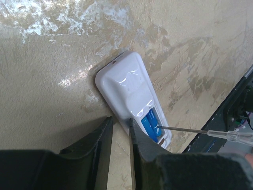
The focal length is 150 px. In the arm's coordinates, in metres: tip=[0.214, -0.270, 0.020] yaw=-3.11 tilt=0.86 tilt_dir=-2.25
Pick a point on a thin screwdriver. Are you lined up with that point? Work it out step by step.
Thin screwdriver: pixel (221, 134)
Going straight down, the gripper lands at: (120, 121)
Gap right in the image ≈ 0.057 m
Gap up in the image ≈ -0.004 m
Image right, in the arm's axes = (cos(yaw), sin(yaw)) = (cos(-3.11), sin(-3.11)) = (-1.000, -0.032)
Image up, in the arm's axes = (-sin(yaw), cos(yaw)) = (0.032, -1.000)
Move = gap right × image right + gap up × image up = 0.057 × (-1.000, -0.032) + (-0.004) × (0.032, -1.000) = (-0.057, 0.002) m
Target = tip + move = (0.214, -0.270) + (-0.057, 0.002) = (0.157, -0.268) m
Length of the move = √((-0.057)² + 0.002²) = 0.057 m
Lined up (within 0.02 m)? 0.057 ≥ 0.02, so no
